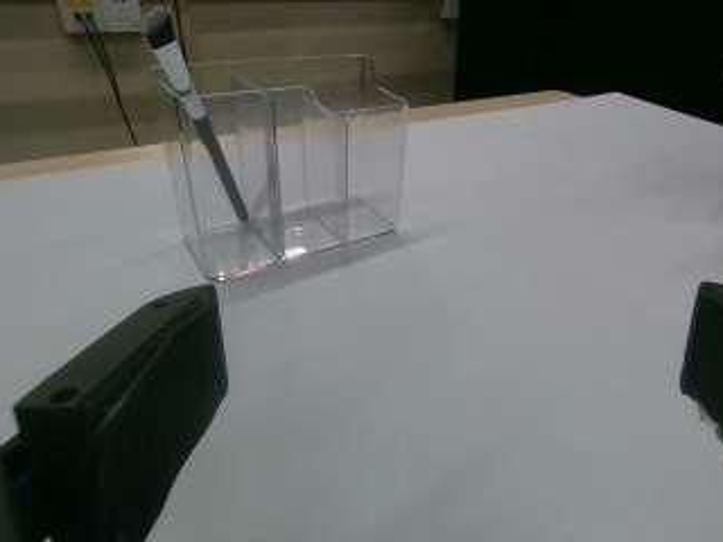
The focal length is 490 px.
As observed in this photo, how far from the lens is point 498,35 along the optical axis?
4.623 ft

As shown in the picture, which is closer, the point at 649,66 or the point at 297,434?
the point at 297,434

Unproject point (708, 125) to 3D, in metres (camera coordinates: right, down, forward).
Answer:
(0.418, -0.176, 0.554)

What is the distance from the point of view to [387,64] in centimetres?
175.5

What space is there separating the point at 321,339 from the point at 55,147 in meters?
1.381

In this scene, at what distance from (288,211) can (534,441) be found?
17.1 centimetres

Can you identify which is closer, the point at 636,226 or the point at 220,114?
the point at 220,114

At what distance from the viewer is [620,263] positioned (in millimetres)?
305

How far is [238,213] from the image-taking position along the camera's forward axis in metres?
0.261

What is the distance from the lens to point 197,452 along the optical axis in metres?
0.191

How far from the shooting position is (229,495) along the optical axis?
0.580ft

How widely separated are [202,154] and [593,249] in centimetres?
24.7

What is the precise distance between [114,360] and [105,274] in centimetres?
24.4

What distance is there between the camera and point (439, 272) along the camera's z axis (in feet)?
0.960

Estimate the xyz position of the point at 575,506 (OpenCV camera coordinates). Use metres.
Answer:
(0.078, 0.086, 0.171)

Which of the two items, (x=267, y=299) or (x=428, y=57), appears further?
(x=428, y=57)

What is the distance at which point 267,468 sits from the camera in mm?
185

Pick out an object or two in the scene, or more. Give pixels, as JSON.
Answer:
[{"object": "clear organizer", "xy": [285, 159]}]
